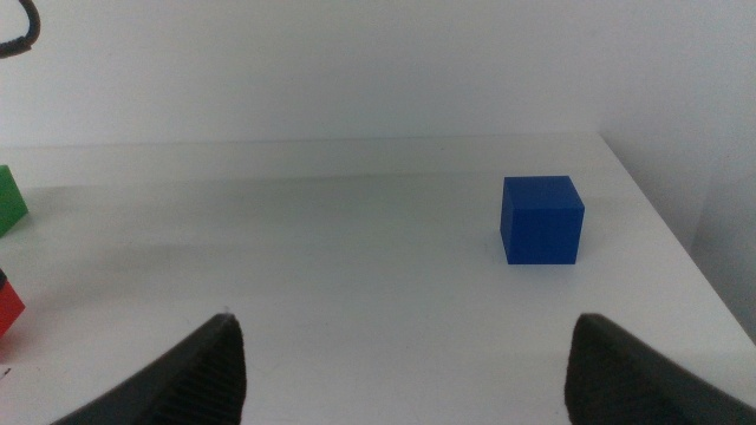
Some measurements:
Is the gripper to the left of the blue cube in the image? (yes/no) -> yes
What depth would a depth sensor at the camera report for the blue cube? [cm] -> 39.2 centimeters
